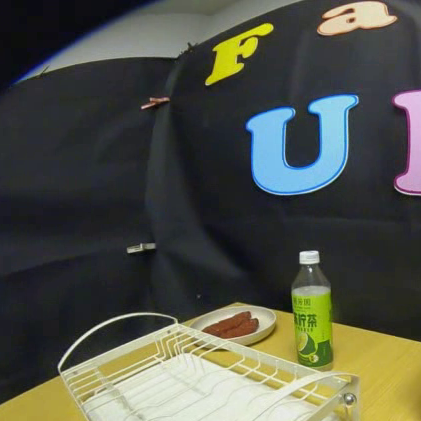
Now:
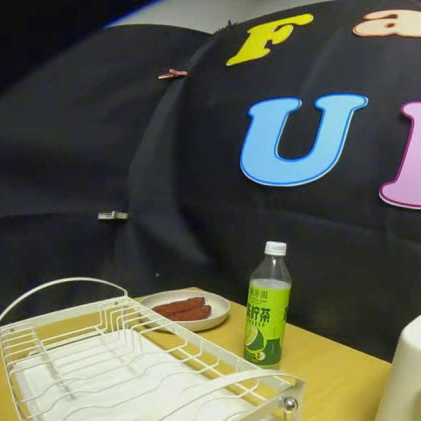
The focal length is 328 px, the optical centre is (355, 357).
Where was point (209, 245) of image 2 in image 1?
[242, 260]
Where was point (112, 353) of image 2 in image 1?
[176, 378]
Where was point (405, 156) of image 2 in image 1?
[409, 146]
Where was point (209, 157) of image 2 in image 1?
[221, 177]
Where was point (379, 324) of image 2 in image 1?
[419, 312]
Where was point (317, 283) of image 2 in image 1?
[354, 282]
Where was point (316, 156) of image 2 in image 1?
[325, 160]
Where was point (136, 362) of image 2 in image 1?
[201, 383]
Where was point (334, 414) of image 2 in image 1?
[390, 402]
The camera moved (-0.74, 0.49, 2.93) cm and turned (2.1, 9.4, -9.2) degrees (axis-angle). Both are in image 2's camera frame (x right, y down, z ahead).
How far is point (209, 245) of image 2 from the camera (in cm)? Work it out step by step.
Match in image 1: (242, 260)
Lens distortion: too large to triangulate
Depth ≈ 75.3 cm
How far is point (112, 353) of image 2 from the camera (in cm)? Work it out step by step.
Match in image 1: (176, 378)
Lens distortion: too large to triangulate
Depth ≈ 40.5 cm
